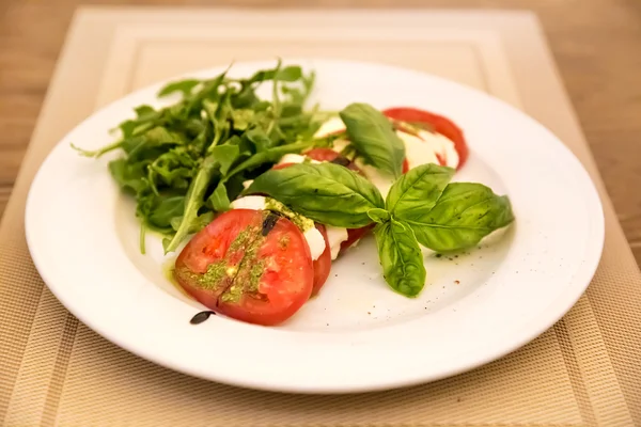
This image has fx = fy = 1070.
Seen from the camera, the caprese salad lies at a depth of 49cm.
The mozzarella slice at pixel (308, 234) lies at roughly 49cm from the camera.
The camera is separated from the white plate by 50cm.
